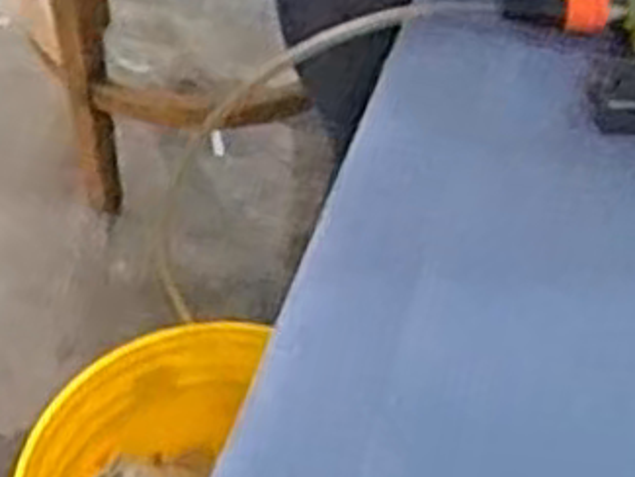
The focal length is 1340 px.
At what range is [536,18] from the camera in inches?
30.60

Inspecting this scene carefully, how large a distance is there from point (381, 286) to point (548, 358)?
9.2cm

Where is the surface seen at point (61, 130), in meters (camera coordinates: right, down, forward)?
(-0.316, -0.134, 1.686)

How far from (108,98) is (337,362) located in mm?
846

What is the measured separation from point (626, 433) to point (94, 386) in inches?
22.81

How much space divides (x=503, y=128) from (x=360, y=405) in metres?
0.19

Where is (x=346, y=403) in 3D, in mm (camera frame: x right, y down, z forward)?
(14, 81, 653)

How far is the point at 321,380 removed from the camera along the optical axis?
2.159 feet

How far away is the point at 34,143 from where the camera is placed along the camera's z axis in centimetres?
167.5

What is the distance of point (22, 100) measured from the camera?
68.04 inches

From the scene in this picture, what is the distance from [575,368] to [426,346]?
7.6 centimetres

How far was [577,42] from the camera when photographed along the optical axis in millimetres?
772

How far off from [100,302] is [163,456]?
1.187 ft

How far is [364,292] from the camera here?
0.69m

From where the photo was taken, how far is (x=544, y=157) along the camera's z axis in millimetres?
737

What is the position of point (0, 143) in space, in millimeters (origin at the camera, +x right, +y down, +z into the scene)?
(-390, -117, 1684)

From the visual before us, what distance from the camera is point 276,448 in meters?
0.63

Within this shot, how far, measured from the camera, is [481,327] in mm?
682
